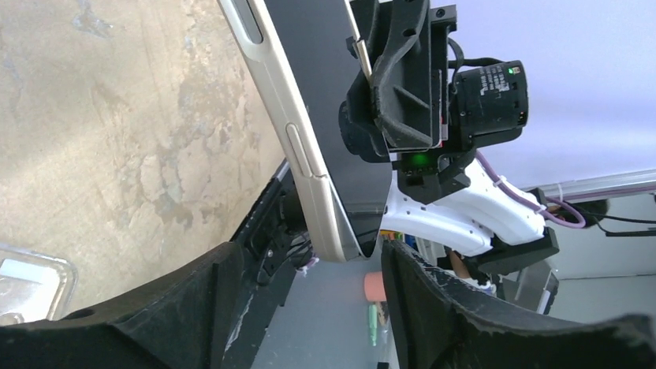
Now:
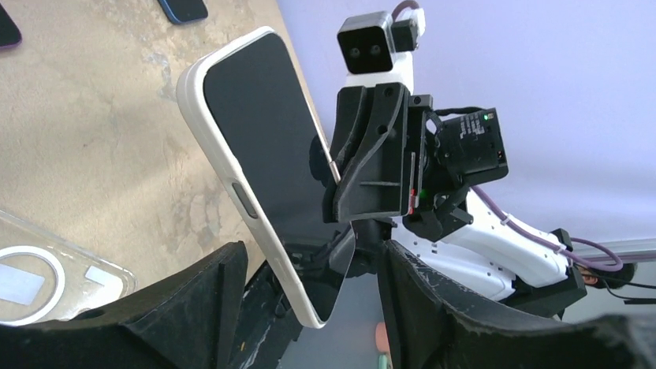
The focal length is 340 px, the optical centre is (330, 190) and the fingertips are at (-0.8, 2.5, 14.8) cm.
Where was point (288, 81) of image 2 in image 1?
out of view
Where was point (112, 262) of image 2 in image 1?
[37, 251]
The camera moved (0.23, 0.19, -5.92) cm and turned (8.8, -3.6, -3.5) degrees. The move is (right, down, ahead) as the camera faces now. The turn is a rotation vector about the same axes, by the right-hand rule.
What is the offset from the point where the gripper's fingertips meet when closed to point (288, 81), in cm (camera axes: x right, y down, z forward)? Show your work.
Match in image 1: out of view, so can't triangulate
Depth by eye ≈ 17.2 cm
Right of the camera = (x − centre x) × depth / focal length = (288 − 330) × 17.2 / 340 = -2.1 cm
Down from the camera = (y − centre y) × depth / focal length = (81 − 190) × 17.2 / 340 = -5.5 cm
Offset = (right, down, depth) − fingertips = (-2.1, -5.5, 17.2) − (-0.8, 2.5, 14.8) = (-1.3, -8.0, 2.4) cm
Is that point where the fingertips would close? no
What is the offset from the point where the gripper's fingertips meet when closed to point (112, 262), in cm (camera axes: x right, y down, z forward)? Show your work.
Match in image 1: (37, 251)
Lens distortion: small
Without the rotation = (37, 251) rotated by (-8.8, 3.6, 3.5) degrees = (58, 285)
Disparity in x = 58 − 112 = -54 px
Pixels from centre = 58 − 330 = -272 px
Depth = (focal length × move right − pixels from centre × move ahead) / disparity = (340 × 0.23 − (-272) × (-5.92)) / (-54) = (78.2 − 1610.24) / (-54) = -1532.04 / (-54) = 28.4 cm
Right of the camera ≈ -18.5 cm
Down from the camera ≈ 6.1 cm
Offset = (right, down, depth) − fingertips = (-18.5, 6.1, 28.4) − (-0.8, 2.5, 14.8) = (-17.7, 3.6, 13.6) cm
Is that point where the fingertips would close? no
